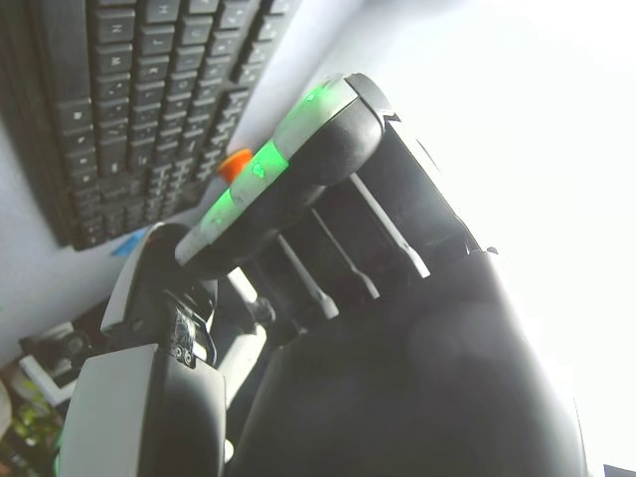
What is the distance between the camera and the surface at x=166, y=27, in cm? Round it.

The surface at x=166, y=27 sits about 15 cm away.

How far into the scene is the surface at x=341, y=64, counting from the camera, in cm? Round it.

Somewhere near 41 cm.

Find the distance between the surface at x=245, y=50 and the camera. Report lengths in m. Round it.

I'd say 0.20 m.

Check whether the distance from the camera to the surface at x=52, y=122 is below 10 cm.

no

